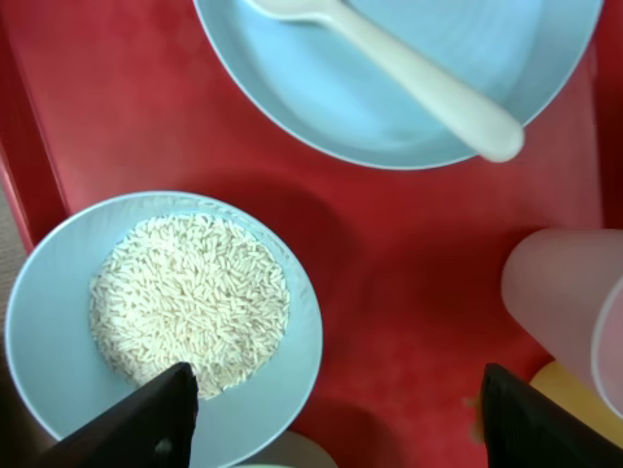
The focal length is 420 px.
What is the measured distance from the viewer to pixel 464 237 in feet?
0.716

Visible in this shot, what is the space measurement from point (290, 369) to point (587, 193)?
18.3 cm

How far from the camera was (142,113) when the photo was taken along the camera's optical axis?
0.198m

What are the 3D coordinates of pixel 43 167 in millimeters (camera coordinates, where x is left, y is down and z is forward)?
(120, -30, 197)

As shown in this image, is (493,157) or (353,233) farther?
(353,233)

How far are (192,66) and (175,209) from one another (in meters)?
0.066

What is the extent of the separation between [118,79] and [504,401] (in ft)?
0.647

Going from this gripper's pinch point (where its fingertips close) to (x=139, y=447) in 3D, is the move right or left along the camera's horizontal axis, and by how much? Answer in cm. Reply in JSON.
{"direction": "left", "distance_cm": 3.5}

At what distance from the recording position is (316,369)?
17.8 centimetres

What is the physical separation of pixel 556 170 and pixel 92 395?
25.0cm

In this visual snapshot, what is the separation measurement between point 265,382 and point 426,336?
0.091 m

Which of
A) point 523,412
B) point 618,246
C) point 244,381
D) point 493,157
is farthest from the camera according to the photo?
point 244,381

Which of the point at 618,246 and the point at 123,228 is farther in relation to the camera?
the point at 123,228

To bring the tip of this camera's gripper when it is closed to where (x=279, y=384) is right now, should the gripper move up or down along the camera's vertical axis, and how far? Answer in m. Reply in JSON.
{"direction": "down", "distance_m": 0.033}

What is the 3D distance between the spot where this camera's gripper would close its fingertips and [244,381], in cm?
12.1

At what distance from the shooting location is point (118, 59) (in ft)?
0.633

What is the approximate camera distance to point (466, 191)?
0.214 meters

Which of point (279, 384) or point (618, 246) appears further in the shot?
point (279, 384)

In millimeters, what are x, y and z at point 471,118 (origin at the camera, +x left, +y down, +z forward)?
(-70, -50, 180)

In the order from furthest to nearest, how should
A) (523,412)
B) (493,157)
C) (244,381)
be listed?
(244,381) > (493,157) > (523,412)

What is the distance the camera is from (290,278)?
195 mm

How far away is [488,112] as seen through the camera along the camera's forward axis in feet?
0.588

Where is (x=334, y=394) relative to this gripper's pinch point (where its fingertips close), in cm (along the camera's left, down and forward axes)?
(-0.7, 5.3, 13.4)

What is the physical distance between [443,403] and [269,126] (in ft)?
0.585

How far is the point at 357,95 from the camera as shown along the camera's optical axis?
0.197 meters

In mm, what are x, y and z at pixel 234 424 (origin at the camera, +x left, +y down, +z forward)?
(34, 84, 187)

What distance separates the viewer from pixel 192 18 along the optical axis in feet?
0.631
